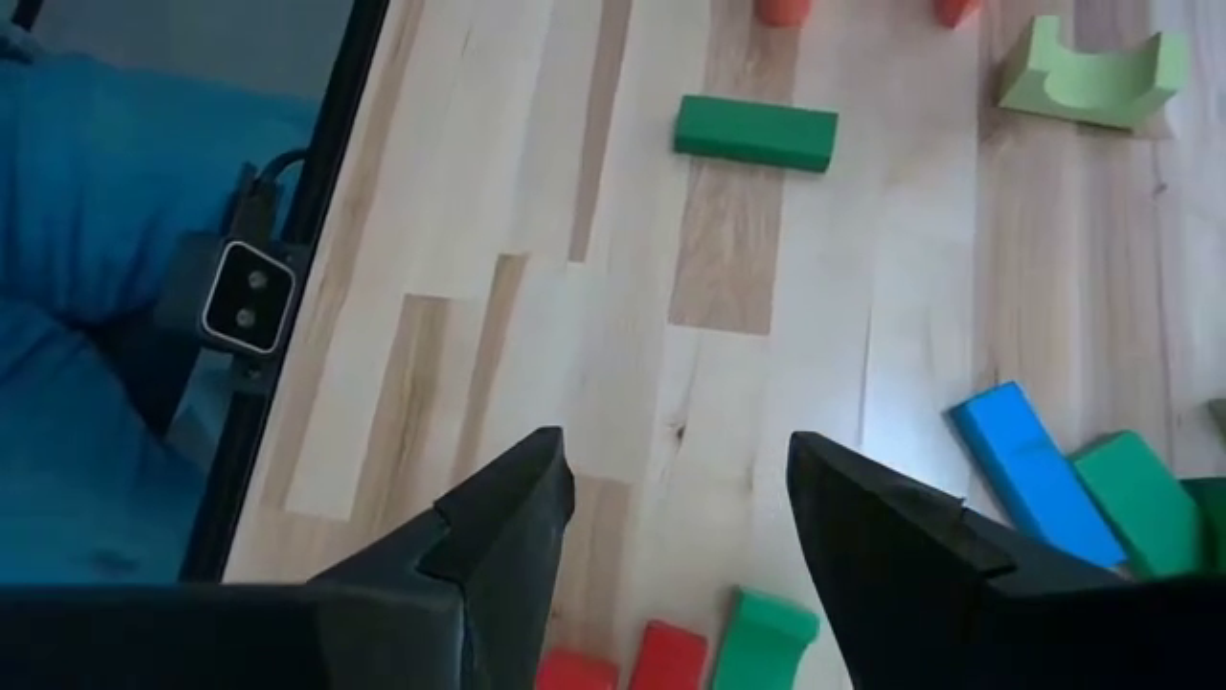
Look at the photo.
Which is nearer the left edge of the frame, the green bar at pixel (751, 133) or the blue block at pixel (1027, 470)?
the green bar
If you crop this photo a little at a time from the bottom edge, which of the green bar or the red block at pixel (671, 652) gets cut off first?
the red block
If you numbered the green bar and the blue block at pixel (1027, 470) from left to right, which would get number 1: the blue block at pixel (1027, 470) or the green bar?
the green bar
Tearing strips off a print of this image starting at its bottom, which of the green bar or the blue block at pixel (1027, 470) is torn away first?
the blue block
If a gradient fades the image to black at its bottom edge, which of the blue block at pixel (1027, 470) or the red block at pixel (671, 652) would be dimmed more?
the red block
